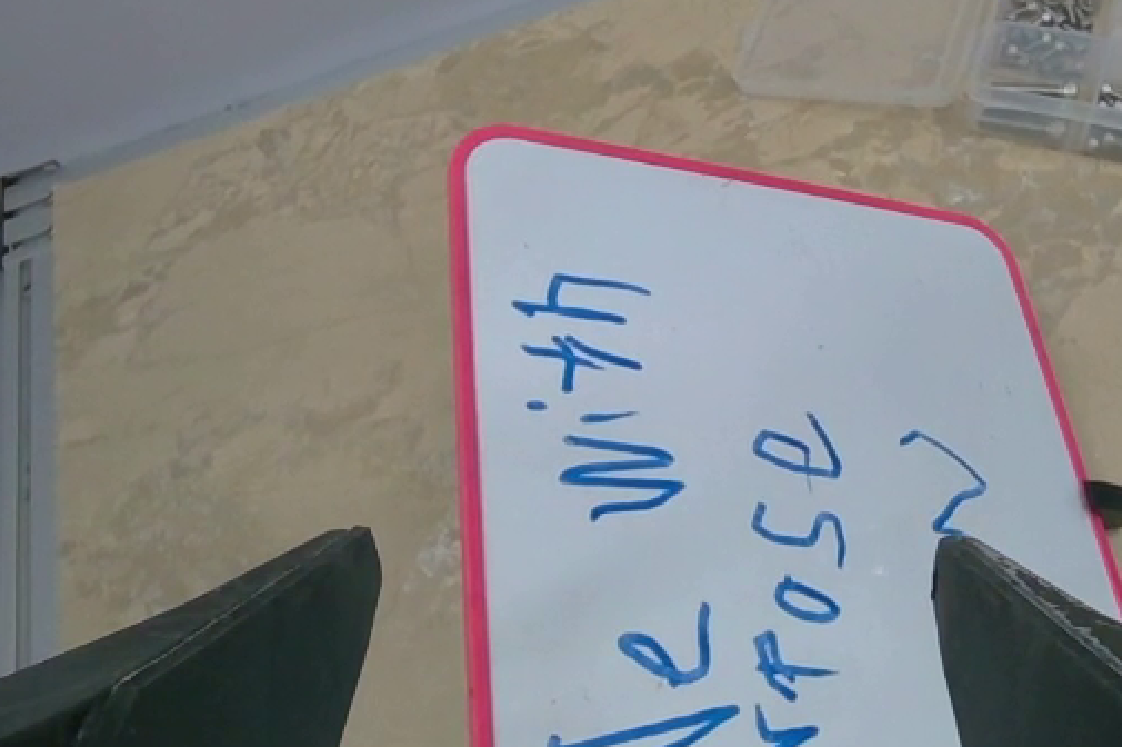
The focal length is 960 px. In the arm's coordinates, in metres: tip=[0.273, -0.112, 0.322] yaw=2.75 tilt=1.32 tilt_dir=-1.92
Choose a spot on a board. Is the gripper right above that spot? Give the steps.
Board: pixel (760, 405)
Spot straight below the gripper: (753, 723)
Error right in the picture ≈ 0.005 m
Error up in the picture ≈ 0.117 m
Picture right, in the arm's axes = (cos(yaw), sin(yaw)) = (cos(2.75), sin(2.75)) = (-0.924, 0.382)
Picture up, in the arm's axes = (-sin(yaw), cos(yaw)) = (-0.382, -0.924)
Move = error right × picture right + error up × picture up = 0.005 × (-0.924, 0.382) + 0.117 × (-0.382, -0.924) = (-0.049, -0.106) m
New position = tip + move = (0.273, -0.112) + (-0.049, -0.106) = (0.224, -0.218) m
Length of the move = √((-0.049)² + (-0.106)²) = 0.117 m
Lined up (within 0.02 m)? 0.117 ≥ 0.02, so no
